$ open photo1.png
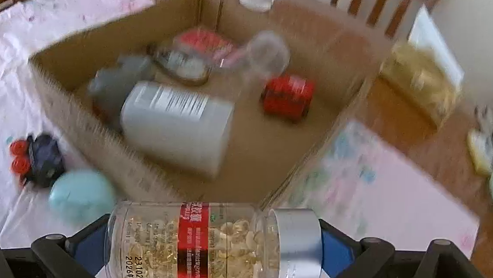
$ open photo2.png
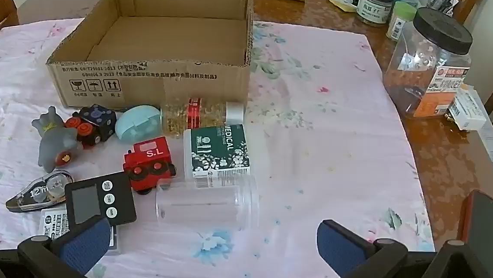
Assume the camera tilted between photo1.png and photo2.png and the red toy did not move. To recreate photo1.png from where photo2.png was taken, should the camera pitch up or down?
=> down
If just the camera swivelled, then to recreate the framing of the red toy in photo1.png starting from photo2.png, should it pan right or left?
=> left
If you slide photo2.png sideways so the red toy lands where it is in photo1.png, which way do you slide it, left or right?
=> right
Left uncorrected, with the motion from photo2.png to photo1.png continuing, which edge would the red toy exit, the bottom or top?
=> top
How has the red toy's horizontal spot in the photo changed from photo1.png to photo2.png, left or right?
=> left
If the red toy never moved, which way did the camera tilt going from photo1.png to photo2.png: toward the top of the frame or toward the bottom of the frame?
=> toward the top of the frame
